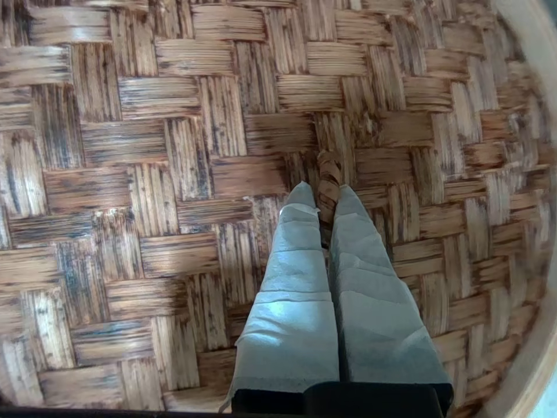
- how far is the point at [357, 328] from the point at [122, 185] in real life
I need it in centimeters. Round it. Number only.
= 9
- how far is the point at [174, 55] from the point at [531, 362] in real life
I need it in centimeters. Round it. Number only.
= 20
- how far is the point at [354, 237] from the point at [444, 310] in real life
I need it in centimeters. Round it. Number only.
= 8
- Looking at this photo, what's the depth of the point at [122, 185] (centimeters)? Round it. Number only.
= 13
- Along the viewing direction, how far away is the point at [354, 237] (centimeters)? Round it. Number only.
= 11
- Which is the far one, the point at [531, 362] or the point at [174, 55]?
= point at [531, 362]
